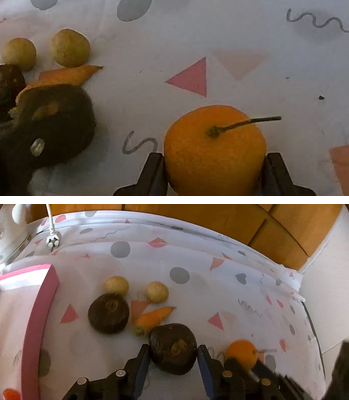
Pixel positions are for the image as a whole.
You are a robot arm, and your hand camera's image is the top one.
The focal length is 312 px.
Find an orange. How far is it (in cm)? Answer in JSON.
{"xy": [216, 156], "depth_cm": 10.4}
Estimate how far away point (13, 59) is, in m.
0.187
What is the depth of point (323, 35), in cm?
17.0
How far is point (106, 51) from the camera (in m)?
0.195
